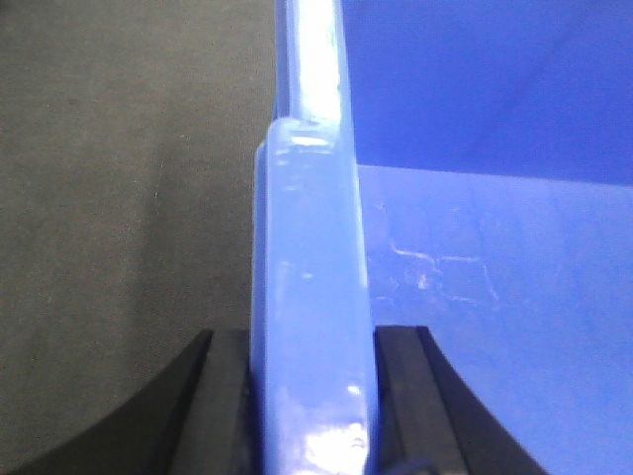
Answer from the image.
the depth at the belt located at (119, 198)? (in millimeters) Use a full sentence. The range from the camera to the belt located at (119, 198) is 506 millimeters.
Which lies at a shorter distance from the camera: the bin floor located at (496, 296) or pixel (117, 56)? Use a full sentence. Looking at the bin floor located at (496, 296) and pixel (117, 56), what sits nearer the lens is the bin floor located at (496, 296).
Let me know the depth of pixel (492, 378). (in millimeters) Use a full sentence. The distance from the camera to pixel (492, 378) is 279 millimeters.
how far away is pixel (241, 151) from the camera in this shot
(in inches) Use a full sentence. Along the camera's viewing axis, pixel (241, 151) is 22.4 inches out.
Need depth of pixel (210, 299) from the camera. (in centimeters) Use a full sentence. The estimated depth of pixel (210, 299) from the camera is 45.8 centimeters.
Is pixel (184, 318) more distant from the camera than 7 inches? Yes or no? yes
